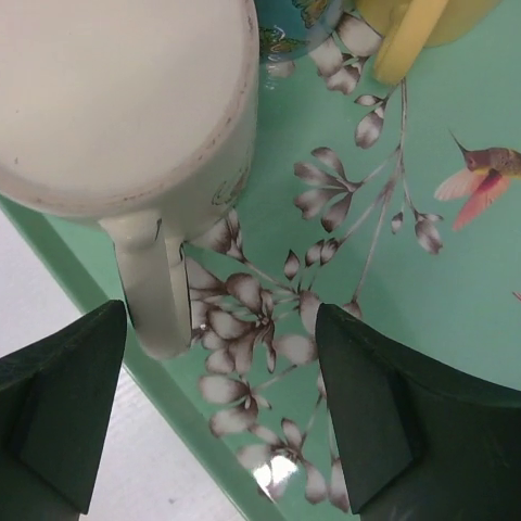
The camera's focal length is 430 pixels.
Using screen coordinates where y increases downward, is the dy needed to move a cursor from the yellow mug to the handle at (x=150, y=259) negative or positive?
positive

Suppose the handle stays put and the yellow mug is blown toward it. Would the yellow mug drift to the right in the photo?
no

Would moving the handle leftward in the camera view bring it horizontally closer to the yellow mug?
no

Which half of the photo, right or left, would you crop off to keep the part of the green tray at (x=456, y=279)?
left

